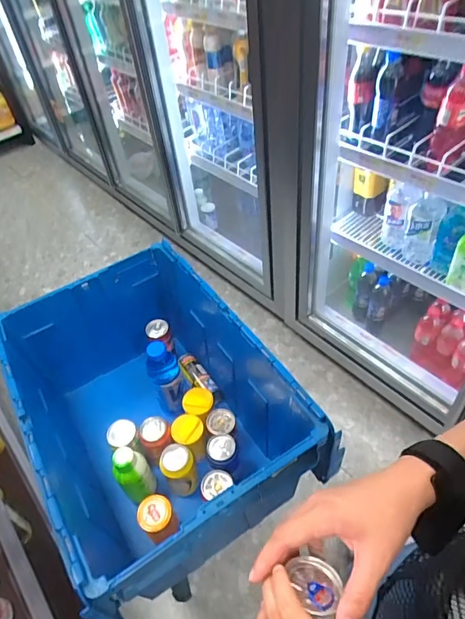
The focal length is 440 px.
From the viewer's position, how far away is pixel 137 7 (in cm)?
147.5

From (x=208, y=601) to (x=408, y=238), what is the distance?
1.083m

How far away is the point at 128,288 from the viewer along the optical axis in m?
1.028

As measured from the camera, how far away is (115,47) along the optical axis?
1.909m

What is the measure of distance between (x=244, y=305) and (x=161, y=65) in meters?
0.959

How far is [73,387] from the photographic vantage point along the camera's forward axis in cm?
105.9

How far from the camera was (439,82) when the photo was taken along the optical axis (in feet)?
3.046

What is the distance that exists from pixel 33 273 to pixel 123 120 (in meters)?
0.865

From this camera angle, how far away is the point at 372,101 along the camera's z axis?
3.218 feet

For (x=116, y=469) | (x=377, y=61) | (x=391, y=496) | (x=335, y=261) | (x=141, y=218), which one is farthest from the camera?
(x=141, y=218)

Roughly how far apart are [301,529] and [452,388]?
1.023 metres

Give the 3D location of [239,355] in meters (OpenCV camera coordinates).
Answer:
(0.014, 0.098, 0.951)

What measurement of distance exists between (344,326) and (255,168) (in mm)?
611

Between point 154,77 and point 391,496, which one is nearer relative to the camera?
point 391,496

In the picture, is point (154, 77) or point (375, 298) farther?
point (154, 77)

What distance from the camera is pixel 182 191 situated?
1868 millimetres

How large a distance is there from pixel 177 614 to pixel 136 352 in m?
0.677

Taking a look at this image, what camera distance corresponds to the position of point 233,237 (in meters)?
1.854

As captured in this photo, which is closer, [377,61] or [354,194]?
[377,61]

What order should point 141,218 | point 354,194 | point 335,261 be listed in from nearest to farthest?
1. point 354,194
2. point 335,261
3. point 141,218

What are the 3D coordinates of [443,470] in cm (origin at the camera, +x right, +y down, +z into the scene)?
(17.3, 13.2, 37.0)

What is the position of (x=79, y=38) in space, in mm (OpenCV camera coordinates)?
(-699, -1239, 1968)

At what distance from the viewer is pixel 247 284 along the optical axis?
5.734 feet
